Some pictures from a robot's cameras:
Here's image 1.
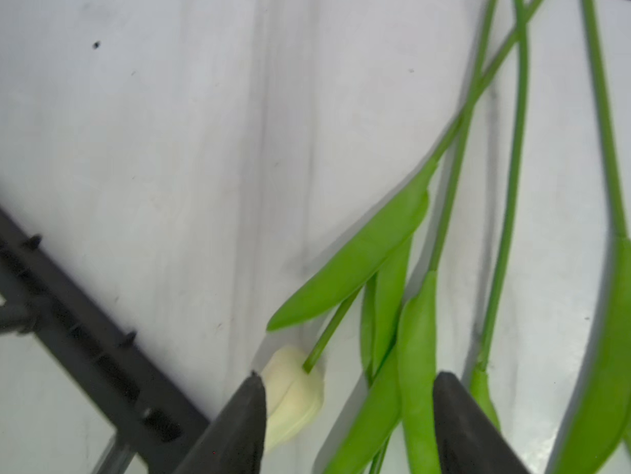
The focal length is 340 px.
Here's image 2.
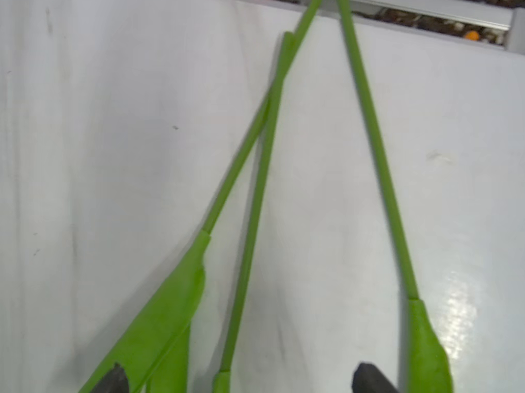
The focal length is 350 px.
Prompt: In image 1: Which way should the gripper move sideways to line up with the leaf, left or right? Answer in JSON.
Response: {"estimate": "right"}

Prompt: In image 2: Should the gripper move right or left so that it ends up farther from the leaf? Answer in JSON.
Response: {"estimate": "right"}

